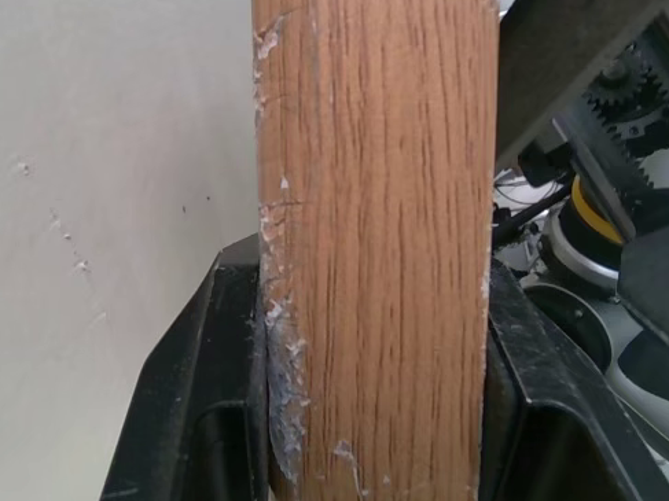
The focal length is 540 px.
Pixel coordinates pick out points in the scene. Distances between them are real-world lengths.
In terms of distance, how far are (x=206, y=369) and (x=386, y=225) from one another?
0.026 meters

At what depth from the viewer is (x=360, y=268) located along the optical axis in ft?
0.204

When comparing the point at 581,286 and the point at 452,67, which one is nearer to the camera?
the point at 452,67

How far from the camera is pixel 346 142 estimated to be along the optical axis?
6.1 cm

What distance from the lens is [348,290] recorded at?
6.2 centimetres

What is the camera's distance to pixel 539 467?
0.063 metres

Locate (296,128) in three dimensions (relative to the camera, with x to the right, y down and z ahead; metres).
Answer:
(-0.004, -0.014, 0.061)

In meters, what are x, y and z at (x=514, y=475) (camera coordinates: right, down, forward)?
(0.021, 0.026, 0.064)

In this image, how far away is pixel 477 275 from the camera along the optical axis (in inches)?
2.52

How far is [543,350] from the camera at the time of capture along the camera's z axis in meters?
0.068

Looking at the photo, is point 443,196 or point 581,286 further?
point 581,286

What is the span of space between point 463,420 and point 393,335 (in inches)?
0.53

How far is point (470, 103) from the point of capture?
0.204 ft

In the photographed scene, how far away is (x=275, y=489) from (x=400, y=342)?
2.5 cm

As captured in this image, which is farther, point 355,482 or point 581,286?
point 581,286

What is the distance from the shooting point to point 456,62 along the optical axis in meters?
0.061

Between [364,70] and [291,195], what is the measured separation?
1.6 cm

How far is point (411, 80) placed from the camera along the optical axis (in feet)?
0.200

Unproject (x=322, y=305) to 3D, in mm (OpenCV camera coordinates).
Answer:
(-1, 6, 63)

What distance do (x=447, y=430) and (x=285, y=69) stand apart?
0.046 meters
